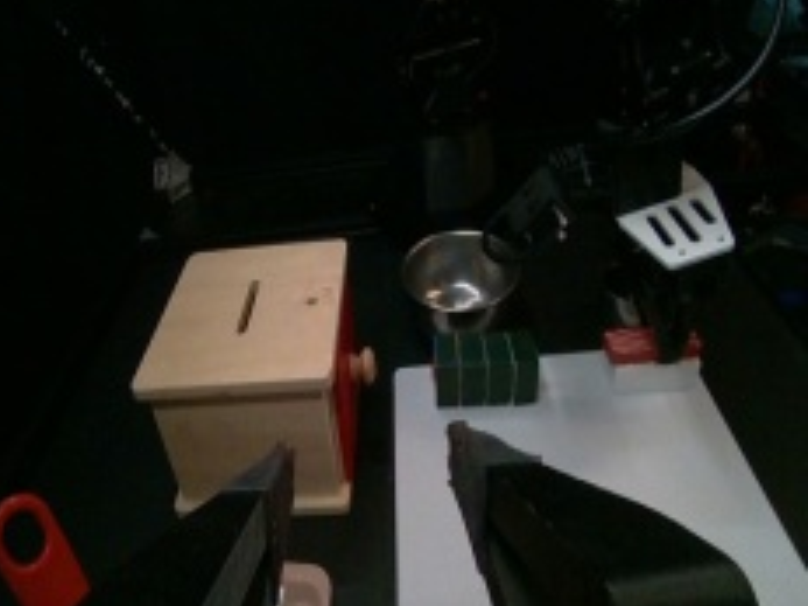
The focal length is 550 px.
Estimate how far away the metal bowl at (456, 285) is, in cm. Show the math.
Physical span ≈ 12.3 cm
Edges: (404, 281), (515, 281)
Span in pixels = 515 - 404 = 111 px
Distance from the camera = focal length * physical span / span in pixels = 550 * 12.3 / 111 = 60.9 cm
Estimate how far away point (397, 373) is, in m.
0.55
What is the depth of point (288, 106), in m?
0.88
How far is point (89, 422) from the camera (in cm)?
56.5
